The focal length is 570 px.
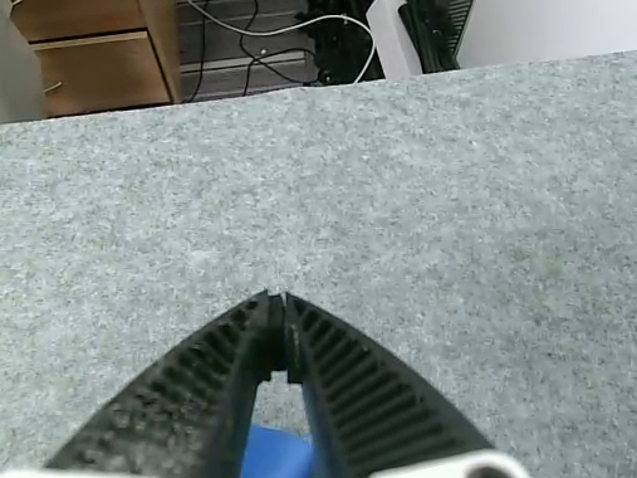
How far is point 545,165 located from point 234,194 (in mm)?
170

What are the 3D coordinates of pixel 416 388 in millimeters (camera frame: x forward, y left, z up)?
(100, -17, -26)

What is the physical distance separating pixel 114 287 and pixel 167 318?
35mm

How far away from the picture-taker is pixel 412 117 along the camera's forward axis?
32.1 cm

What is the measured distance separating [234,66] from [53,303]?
676 millimetres

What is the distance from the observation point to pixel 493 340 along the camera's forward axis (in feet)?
0.913

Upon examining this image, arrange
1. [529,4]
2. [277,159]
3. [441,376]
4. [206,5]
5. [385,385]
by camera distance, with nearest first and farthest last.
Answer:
[385,385] < [441,376] < [277,159] < [529,4] < [206,5]

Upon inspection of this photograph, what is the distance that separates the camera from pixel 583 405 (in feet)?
0.876

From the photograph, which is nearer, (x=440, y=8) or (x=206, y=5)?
(x=440, y=8)

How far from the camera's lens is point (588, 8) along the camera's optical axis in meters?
0.515

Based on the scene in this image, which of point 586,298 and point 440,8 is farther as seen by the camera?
point 440,8

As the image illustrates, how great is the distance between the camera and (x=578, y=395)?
26.8 centimetres

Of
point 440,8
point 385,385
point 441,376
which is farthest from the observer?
point 440,8

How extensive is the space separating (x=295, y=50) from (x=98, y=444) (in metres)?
0.877

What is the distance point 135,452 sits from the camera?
85 millimetres

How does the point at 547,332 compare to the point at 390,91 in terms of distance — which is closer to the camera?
the point at 547,332

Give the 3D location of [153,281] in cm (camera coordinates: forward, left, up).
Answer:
(29.9, 8.6, -2.2)

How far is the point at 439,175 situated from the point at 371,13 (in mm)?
615

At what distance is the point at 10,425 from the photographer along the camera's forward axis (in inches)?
10.99

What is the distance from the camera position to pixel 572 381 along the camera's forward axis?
0.271 meters

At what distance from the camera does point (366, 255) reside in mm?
294

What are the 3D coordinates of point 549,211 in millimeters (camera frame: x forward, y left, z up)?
(303, -122, 14)

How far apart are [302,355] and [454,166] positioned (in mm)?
216
